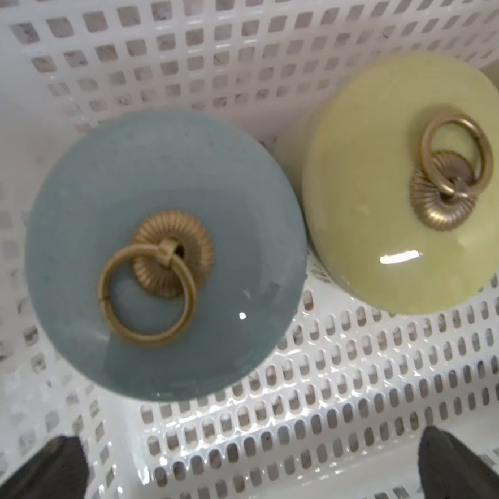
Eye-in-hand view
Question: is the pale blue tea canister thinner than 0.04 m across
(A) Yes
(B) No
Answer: B

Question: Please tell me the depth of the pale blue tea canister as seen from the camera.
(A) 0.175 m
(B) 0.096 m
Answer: B

